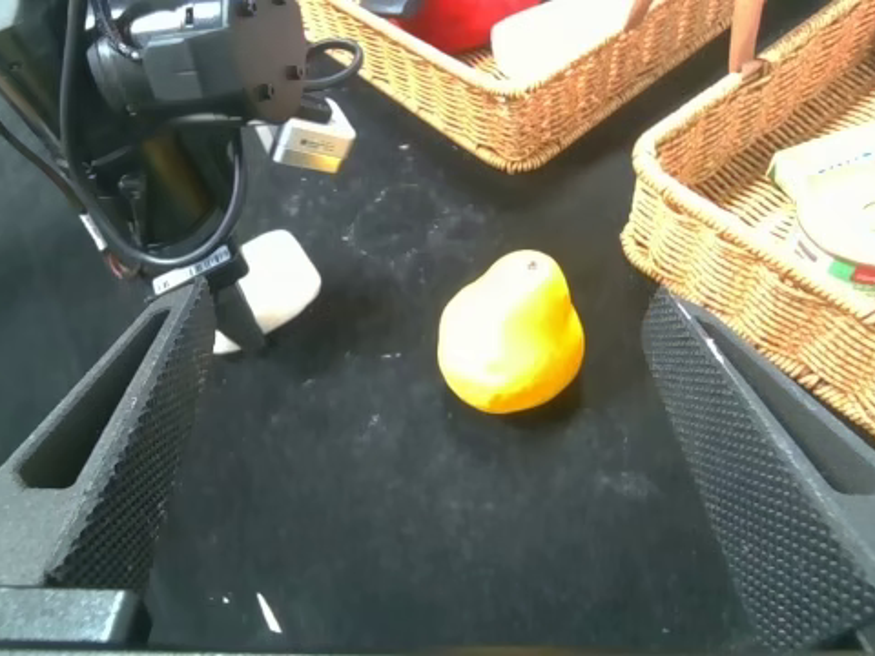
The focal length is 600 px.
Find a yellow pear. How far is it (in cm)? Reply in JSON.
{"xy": [511, 327], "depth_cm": 26.8}
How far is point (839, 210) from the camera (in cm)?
28.1
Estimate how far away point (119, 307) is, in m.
0.420
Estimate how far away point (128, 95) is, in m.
0.237
